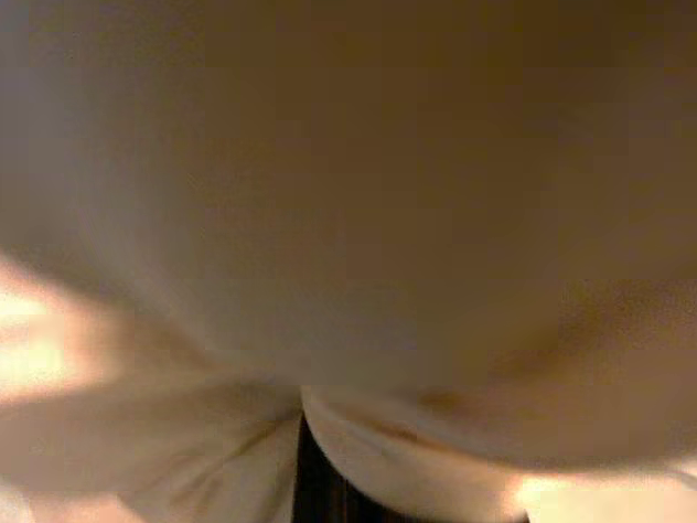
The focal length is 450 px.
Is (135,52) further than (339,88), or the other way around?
(135,52)

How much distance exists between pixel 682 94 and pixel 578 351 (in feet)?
0.19

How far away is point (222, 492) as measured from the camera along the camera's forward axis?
97 millimetres

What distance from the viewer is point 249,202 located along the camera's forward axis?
0.262 feet

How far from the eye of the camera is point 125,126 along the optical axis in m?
0.09

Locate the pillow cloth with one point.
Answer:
(346, 216)

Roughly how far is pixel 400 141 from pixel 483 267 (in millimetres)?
39

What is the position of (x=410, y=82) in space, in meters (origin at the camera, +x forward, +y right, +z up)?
(0.072, 0.010, 0.029)

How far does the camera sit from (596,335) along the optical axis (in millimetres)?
78

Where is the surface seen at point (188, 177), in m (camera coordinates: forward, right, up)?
(0.084, -0.030, 0.016)

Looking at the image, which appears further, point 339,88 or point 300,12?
point 300,12

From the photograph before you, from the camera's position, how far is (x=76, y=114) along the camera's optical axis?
104 millimetres

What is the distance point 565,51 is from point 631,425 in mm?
61

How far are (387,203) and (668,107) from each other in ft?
0.20

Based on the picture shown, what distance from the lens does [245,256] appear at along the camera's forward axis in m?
0.09

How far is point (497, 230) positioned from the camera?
0.336ft

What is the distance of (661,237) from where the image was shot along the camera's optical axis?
75 millimetres
